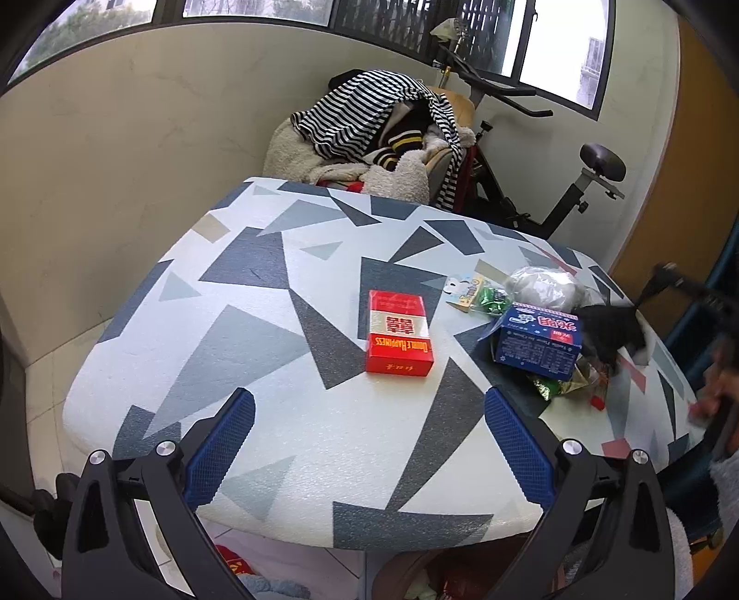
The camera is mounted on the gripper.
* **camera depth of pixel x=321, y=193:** 54.3 centimetres
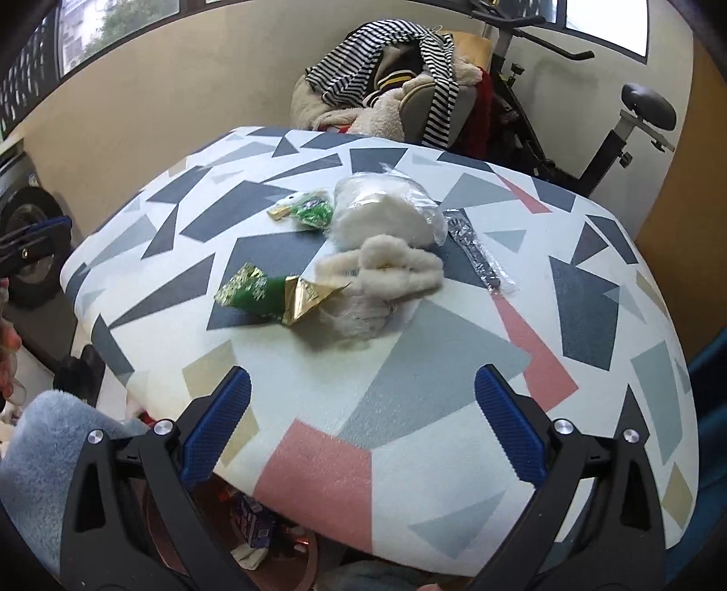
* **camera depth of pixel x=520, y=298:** 23.8 centimetres
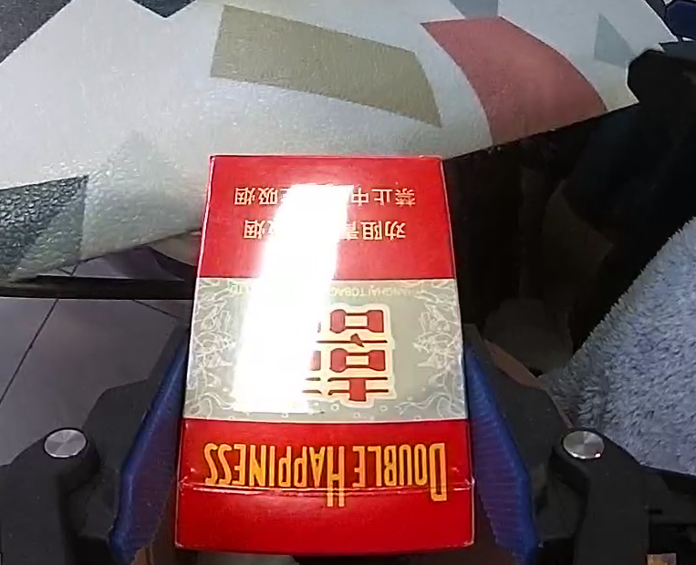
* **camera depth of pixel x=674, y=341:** 27.6 centimetres
